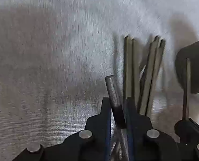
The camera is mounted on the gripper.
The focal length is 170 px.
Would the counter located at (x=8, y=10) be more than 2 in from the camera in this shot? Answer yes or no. Yes
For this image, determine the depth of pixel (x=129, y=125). 3.7 in
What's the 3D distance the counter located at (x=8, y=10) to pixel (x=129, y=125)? 6.3 in
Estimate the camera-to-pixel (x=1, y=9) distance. 5.6 in
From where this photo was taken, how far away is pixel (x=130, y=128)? 3.6 in
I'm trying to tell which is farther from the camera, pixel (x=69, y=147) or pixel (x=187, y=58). Pixel (x=187, y=58)
